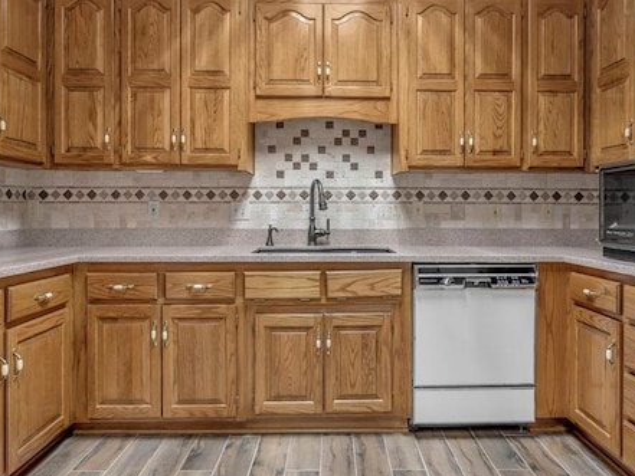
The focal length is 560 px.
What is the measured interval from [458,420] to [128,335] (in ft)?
5.67

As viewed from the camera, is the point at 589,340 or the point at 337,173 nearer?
the point at 589,340

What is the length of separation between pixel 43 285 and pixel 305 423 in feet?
4.69

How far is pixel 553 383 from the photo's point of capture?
2.87 m

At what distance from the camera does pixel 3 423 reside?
225 centimetres

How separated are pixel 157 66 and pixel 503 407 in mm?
2608

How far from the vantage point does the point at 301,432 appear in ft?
9.54

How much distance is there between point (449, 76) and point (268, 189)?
128 centimetres

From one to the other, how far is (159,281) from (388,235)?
1438 mm

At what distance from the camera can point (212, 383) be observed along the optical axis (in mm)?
2863

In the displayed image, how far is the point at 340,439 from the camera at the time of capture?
2834 millimetres

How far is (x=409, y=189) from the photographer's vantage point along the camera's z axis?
138 inches

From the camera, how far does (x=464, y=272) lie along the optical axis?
2.84 meters

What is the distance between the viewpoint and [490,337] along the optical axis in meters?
2.85

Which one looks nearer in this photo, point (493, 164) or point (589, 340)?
point (589, 340)

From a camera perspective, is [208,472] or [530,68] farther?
[530,68]

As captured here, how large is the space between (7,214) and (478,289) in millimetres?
2687

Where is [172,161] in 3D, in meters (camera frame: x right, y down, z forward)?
(-0.82, -0.43, 3.14)

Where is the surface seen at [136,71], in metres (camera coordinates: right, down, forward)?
(-1.01, -0.94, 3.10)

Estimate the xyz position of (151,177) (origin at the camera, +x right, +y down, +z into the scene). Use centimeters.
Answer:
(-103, -38, 348)

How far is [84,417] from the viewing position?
2879mm
